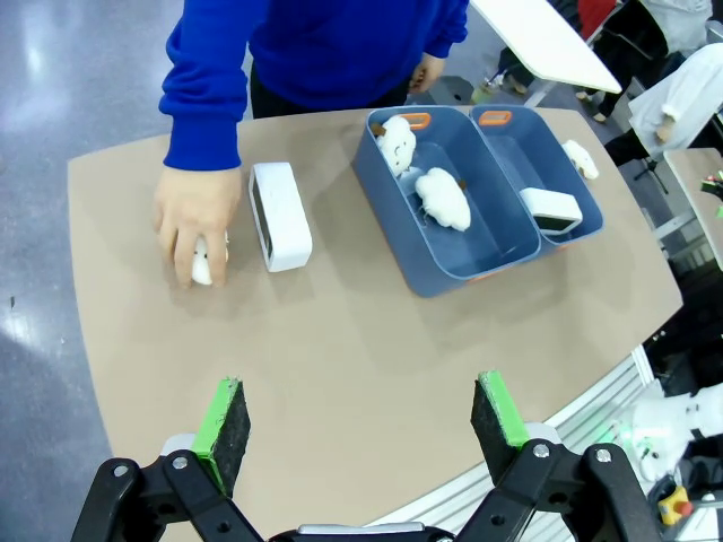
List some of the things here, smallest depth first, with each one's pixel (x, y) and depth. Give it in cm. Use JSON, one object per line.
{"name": "white rectangular box", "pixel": [284, 230], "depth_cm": 46.7}
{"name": "blue plastic bin", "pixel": [433, 260], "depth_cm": 49.4}
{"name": "white rectangular box", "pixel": [555, 212], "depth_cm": 62.3}
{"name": "blue plastic bin", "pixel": [524, 146], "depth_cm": 76.7}
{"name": "white table", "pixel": [546, 44], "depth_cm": 112.8}
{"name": "white table", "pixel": [689, 167], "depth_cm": 143.4}

